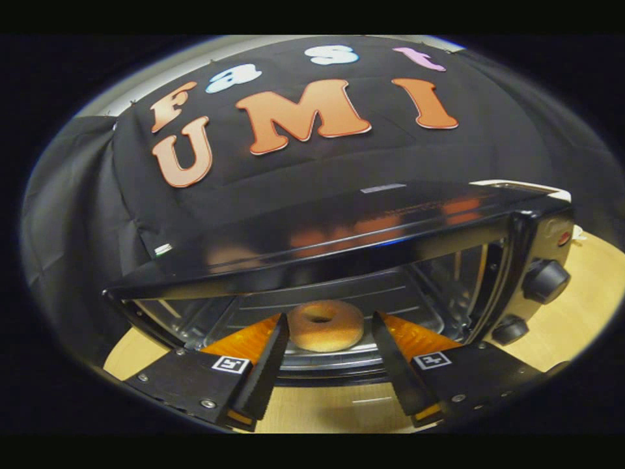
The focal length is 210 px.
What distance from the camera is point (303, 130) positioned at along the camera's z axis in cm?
55.8

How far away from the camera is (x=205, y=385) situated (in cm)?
5.1

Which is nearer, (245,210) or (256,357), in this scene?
(256,357)

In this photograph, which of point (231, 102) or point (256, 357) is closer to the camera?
point (256, 357)

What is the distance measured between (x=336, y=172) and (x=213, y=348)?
58.8cm

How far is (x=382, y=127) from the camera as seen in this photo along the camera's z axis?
1.751 ft

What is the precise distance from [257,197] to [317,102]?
1.267ft

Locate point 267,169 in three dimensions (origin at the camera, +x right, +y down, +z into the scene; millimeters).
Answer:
(-136, -226, 605)

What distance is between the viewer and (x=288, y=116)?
54.5 cm

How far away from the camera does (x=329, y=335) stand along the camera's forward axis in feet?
0.52

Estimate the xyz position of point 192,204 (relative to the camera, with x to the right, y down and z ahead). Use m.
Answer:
(-0.426, -0.123, 0.664)

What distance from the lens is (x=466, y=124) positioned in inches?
19.16

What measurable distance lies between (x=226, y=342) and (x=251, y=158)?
0.62 m

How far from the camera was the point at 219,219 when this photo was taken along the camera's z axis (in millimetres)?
673

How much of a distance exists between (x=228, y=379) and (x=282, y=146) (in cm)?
63.7

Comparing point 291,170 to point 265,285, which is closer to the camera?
point 265,285

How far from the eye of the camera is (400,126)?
52.6 centimetres

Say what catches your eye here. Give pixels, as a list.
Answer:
- doughnut (325,324)
- open toaster oven (361,247)
